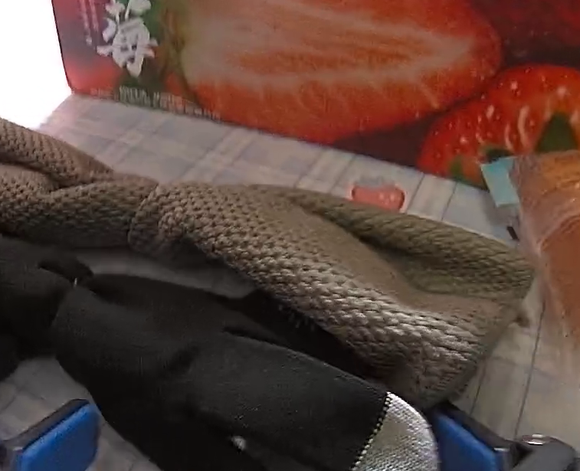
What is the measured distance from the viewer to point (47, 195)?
0.211 m

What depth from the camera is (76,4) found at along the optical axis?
0.949ft

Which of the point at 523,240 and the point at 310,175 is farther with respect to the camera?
the point at 310,175

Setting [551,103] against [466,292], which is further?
[551,103]

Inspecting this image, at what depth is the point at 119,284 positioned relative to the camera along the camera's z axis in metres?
0.178

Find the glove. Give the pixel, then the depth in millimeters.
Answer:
[209,365], 149 millimeters

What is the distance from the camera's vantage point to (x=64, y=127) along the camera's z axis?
307 millimetres

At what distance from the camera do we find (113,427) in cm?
15.9

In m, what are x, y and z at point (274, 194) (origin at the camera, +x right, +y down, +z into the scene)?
(-0.005, -0.014, 0.198)

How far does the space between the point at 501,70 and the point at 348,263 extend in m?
0.121

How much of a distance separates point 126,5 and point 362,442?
250 millimetres

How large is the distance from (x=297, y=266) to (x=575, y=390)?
0.360ft

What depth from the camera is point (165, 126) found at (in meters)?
0.304

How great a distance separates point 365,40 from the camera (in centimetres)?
24.3

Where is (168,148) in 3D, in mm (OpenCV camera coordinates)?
(-62, -45, 288)

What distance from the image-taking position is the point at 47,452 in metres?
0.095

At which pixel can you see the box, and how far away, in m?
[347, 5], 0.235 m

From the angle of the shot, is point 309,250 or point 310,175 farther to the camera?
point 310,175

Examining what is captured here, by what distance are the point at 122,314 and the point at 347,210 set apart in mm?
83
